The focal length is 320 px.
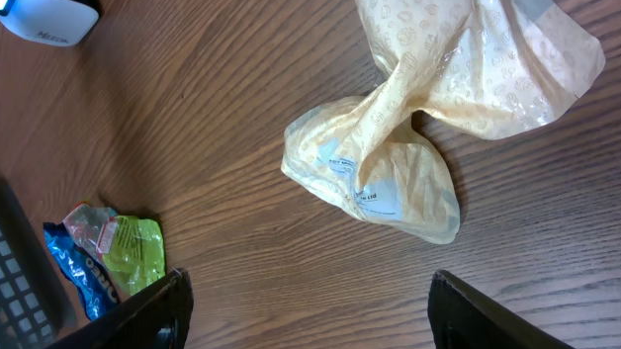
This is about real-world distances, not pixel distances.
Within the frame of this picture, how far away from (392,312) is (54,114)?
530 millimetres

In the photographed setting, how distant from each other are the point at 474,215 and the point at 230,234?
238 mm

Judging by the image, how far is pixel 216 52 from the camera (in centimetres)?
29.0

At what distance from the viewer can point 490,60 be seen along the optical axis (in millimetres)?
157

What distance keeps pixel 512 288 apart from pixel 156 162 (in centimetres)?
36.8

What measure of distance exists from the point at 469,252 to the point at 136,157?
0.38 meters

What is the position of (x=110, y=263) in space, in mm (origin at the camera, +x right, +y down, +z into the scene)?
(-259, 115, 412)

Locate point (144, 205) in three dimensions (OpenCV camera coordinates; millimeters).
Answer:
(-215, 40, 413)

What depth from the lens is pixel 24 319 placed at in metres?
0.57

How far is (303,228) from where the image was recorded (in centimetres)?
29.4

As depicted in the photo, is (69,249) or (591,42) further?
(69,249)

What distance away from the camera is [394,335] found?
0.28 metres

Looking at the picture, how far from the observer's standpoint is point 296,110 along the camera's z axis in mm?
264

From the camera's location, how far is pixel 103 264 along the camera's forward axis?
42.3 cm

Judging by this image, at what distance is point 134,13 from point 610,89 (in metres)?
0.40

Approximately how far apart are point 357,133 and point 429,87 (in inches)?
1.79

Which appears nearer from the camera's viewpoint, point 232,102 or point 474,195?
point 474,195

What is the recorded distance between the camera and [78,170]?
0.48 m

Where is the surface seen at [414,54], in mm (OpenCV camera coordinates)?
(47, -54, 144)

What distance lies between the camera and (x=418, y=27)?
14.3 cm

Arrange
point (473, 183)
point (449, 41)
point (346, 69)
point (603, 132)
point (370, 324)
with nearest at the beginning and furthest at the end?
point (449, 41), point (603, 132), point (473, 183), point (346, 69), point (370, 324)

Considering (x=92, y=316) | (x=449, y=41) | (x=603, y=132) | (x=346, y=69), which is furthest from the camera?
(x=92, y=316)

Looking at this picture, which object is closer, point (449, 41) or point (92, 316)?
point (449, 41)
